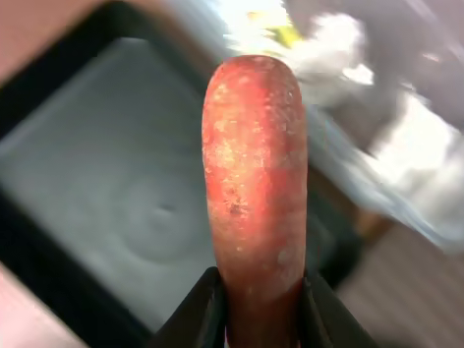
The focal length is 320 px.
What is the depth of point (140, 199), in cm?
25.4
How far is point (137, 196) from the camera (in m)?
0.25
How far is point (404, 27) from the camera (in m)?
0.25
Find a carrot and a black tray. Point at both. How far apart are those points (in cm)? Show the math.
Carrot: pixel (253, 116), depth ≈ 7.4 cm
Black tray: pixel (72, 180), depth ≈ 24.8 cm
Gap across the image ≈ 14.5 cm
Depth gap = 24.8 - 7.4 = 17.4 cm
Straight-line distance = √(gap across the image² + depth gap²) = √(14.5² + 17.4²) = 22.6 cm
